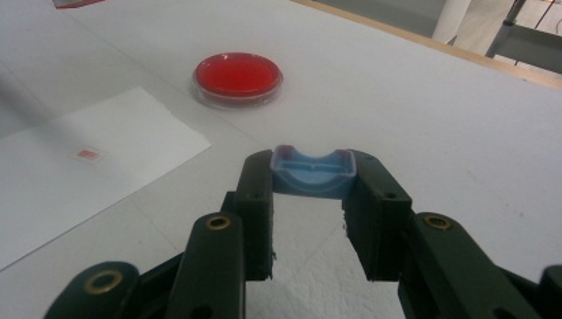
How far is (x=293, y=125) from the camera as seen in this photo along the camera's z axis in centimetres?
23.8

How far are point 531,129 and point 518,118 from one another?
0.016 m

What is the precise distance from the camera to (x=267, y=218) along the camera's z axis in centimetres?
6.4

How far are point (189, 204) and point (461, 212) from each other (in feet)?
0.550

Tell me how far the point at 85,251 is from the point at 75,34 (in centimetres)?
28.8

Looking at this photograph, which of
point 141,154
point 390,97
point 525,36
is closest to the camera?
point 141,154

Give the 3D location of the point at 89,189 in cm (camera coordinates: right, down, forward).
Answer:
(-11.4, 1.8, 17.7)

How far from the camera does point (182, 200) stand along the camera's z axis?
0.177 metres

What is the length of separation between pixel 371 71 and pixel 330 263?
0.231 m

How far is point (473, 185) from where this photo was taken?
203 millimetres

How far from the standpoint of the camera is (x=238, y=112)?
0.245m

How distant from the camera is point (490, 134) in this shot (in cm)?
24.8

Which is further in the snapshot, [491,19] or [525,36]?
[491,19]

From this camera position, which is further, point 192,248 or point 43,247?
point 43,247

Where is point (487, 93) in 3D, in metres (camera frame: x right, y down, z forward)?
(0.211, -0.067, 0.300)

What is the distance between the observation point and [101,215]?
165mm

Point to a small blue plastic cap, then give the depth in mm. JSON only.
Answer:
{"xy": [312, 173], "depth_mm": 83}

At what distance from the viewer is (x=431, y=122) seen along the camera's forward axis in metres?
0.255
